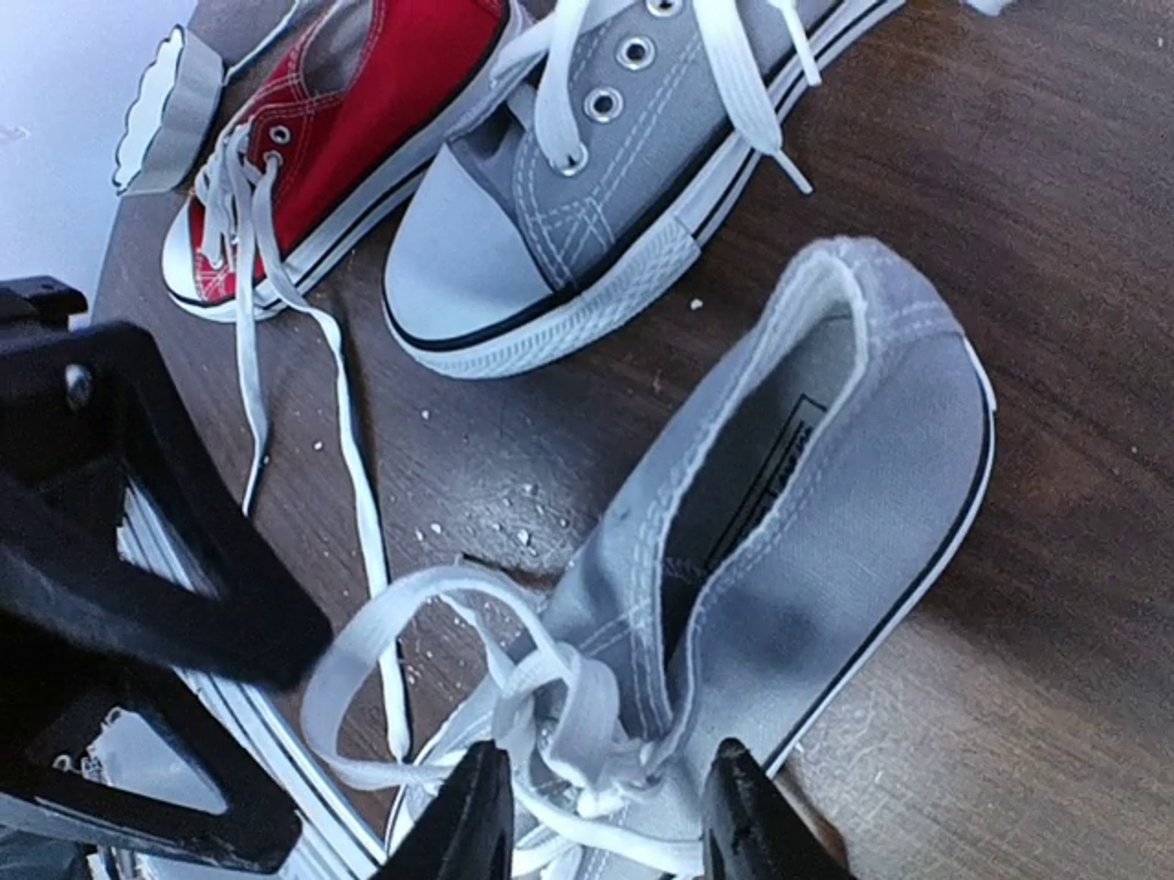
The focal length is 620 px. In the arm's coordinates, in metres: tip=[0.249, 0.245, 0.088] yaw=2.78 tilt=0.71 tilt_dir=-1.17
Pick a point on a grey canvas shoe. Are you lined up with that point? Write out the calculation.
Grey canvas shoe: at (809, 490)
Where the gripper would land, going straight down: (655, 732)
Error right in the image ≈ 0.026 m
Error up in the image ≈ 0.045 m
Image right, in the arm's axes = (cos(yaw), sin(yaw)) = (cos(2.78), sin(2.78)) = (-0.935, 0.354)
Image up, in the arm's axes = (-sin(yaw), cos(yaw)) = (-0.354, -0.935)
Move = error right × image right + error up × image up = 0.026 × (-0.935, 0.354) + 0.045 × (-0.354, -0.935) = (-0.040, -0.033) m
Goal = tip + move = (0.249, 0.245) + (-0.040, -0.033) = (0.209, 0.212) m
Distance to move = √((-0.040)² + (-0.033)²) = 0.052 m
Lined up (within 0.02 m)? 0.052 ≥ 0.02, so no
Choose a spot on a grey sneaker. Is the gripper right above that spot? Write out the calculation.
Grey sneaker: at (584, 187)
Where the gripper would land, going straight down: (655, 732)
Error right in the image ≈ -0.023 m
Error up in the image ≈ 0.117 m
Image right, in the arm's axes = (cos(yaw), sin(yaw)) = (cos(2.78), sin(2.78)) = (-0.935, 0.354)
Image up, in the arm's axes = (-sin(yaw), cos(yaw)) = (-0.354, -0.935)
Move = error right × image right + error up × image up = -0.023 × (-0.935, 0.354) + 0.117 × (-0.354, -0.935) = (-0.020, -0.118) m
Goal = tip + move = (0.249, 0.245) + (-0.020, -0.118) = (0.229, 0.127) m
Distance to move = √((-0.020)² + (-0.118)²) = 0.120 m
Lined up (within 0.02 m)? 0.120 ≥ 0.02, so no
